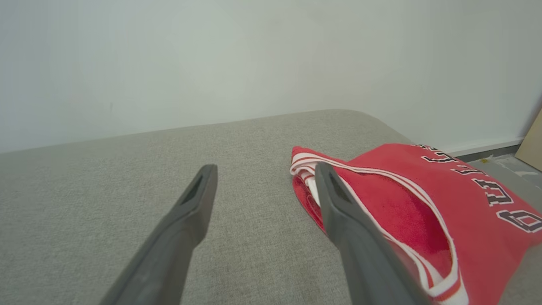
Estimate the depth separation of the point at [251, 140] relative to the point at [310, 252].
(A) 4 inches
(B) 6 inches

(B) 6 inches

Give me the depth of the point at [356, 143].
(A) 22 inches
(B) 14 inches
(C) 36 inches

(B) 14 inches

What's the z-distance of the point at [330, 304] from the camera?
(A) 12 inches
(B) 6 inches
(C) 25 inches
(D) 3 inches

(B) 6 inches

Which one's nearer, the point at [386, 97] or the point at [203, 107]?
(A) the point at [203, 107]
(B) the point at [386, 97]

(A) the point at [203, 107]

